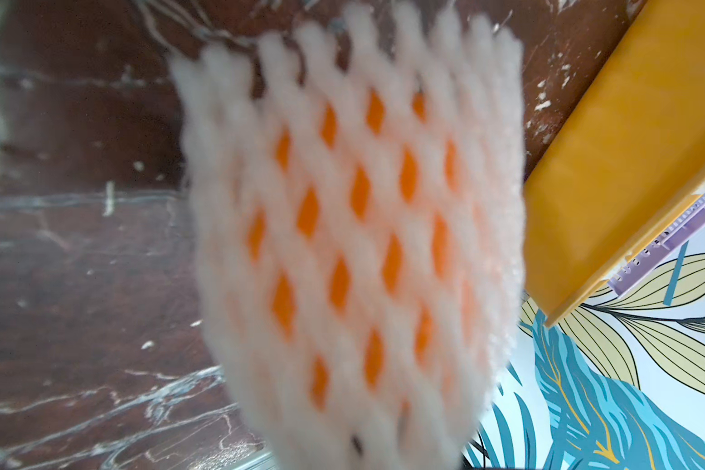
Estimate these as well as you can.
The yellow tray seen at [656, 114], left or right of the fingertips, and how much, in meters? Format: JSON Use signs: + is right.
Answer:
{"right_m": 0.120}
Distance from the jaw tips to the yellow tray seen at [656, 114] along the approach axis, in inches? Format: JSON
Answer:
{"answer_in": 2.8}
